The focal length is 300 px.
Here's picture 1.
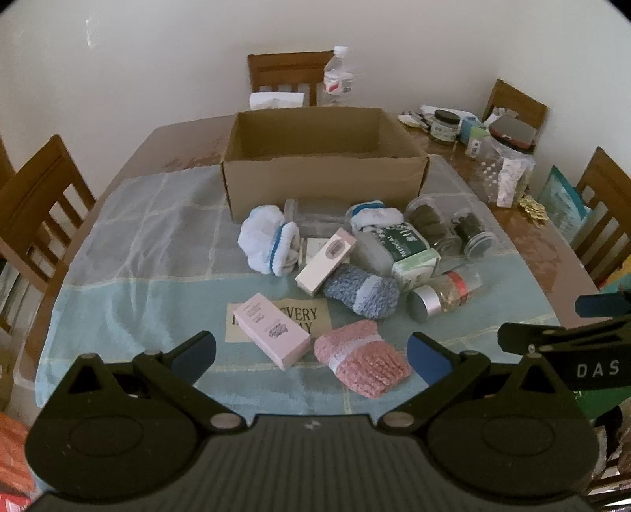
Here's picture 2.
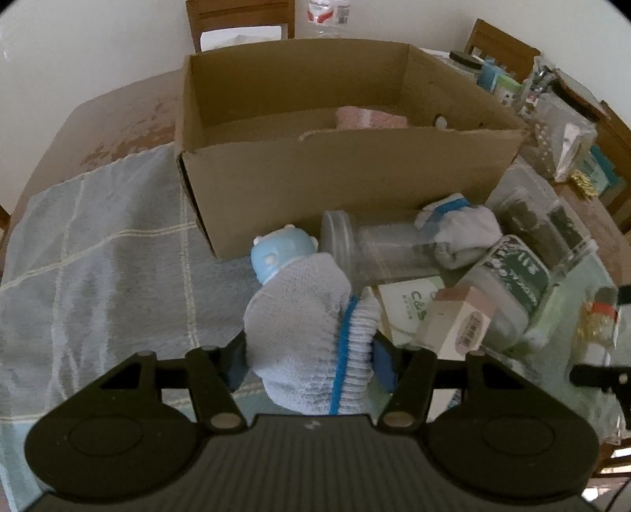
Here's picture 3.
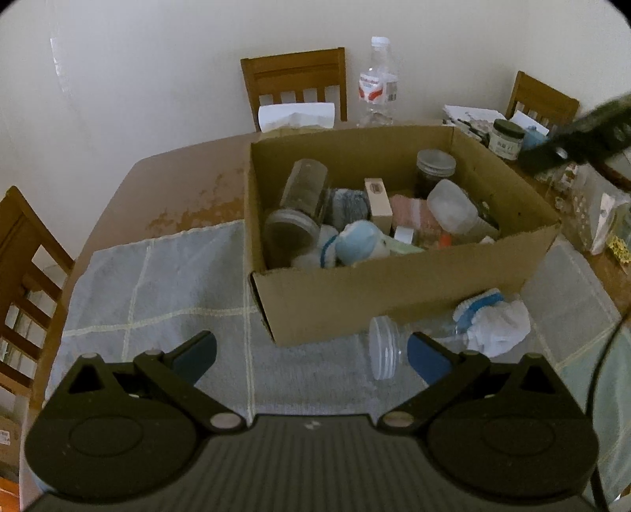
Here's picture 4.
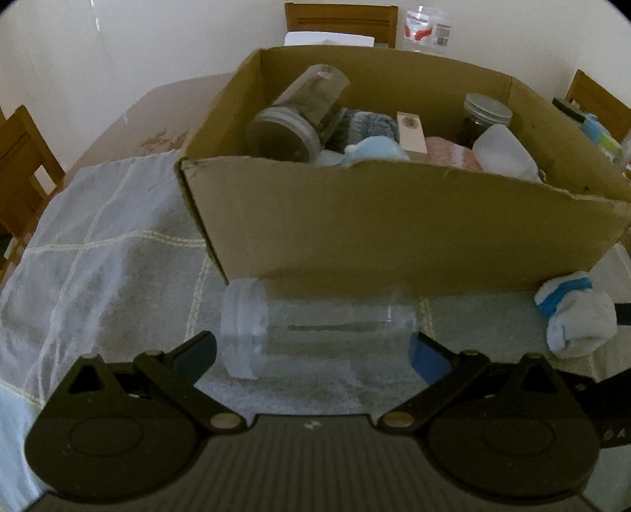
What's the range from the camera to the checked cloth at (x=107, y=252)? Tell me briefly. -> Maybe 0.210 m.
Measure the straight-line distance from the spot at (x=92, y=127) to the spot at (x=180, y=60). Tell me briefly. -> Looks like 0.613 m.
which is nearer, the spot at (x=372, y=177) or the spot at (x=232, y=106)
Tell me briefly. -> The spot at (x=372, y=177), by the look of it.
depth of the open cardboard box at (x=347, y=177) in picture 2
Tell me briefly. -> The depth is 0.184 m.
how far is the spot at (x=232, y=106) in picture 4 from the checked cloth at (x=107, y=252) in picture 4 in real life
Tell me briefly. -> approx 0.164 m
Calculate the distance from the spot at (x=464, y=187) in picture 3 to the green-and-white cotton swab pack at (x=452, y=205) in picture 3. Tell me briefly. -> Around 0.106 m, point to point.
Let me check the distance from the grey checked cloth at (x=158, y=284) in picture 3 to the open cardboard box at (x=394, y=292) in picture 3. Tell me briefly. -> Roughly 0.271 m in a straight line.
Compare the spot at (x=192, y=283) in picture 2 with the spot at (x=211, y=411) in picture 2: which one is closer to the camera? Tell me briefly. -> the spot at (x=211, y=411) in picture 2
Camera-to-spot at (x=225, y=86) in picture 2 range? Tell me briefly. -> Somewhere near 0.288 m.
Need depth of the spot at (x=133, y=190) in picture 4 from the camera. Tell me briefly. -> 0.263 m.
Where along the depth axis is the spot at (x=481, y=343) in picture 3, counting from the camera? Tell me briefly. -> 0.218 m from the camera.
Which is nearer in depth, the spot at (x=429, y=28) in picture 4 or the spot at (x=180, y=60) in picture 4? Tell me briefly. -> the spot at (x=429, y=28) in picture 4
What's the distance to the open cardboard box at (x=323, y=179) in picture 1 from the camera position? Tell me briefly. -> Approximately 0.388 m.
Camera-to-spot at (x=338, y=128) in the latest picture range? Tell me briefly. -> 0.231 m or so.
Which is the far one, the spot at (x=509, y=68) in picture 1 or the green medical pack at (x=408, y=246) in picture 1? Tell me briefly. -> The spot at (x=509, y=68) in picture 1 lies farther out.
